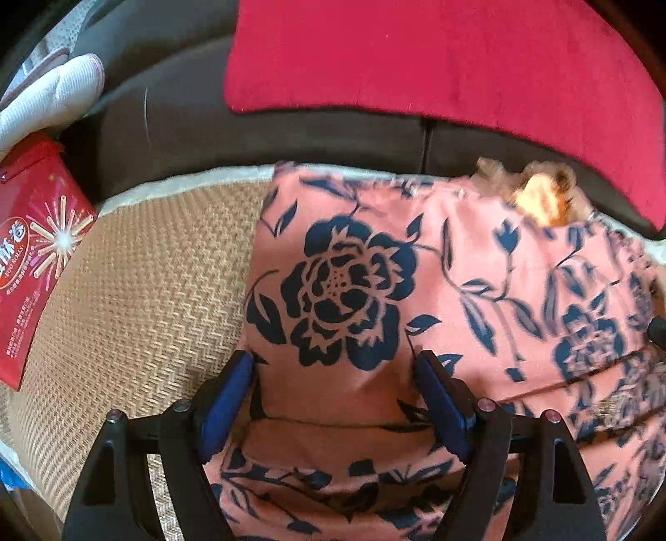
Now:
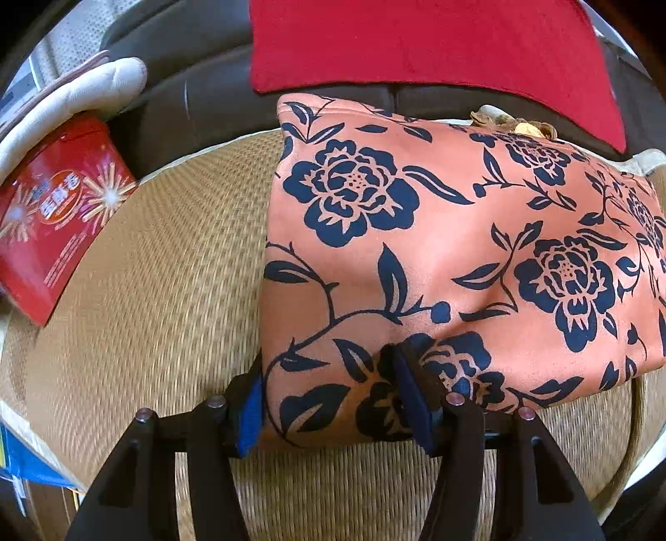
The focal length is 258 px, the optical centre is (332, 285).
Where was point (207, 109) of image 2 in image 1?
[172, 127]
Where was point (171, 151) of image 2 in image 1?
[135, 171]
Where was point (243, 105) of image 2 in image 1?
[214, 128]
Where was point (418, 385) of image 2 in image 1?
on the gripper
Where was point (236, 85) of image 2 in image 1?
[207, 100]
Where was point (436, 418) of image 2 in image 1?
on the gripper
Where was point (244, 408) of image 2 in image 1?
on the gripper
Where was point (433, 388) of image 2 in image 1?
on the gripper
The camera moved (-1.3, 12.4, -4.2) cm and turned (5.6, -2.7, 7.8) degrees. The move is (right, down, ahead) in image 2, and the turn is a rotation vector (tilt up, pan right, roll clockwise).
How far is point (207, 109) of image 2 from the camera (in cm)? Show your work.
Match in image 1: (172, 127)
Lens distortion: too large to triangulate
Depth by eye: about 27.9 cm
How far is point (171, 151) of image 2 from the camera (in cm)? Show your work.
Match in image 1: (135, 171)
Lens distortion: too large to triangulate
Depth by eye: about 31.5 cm
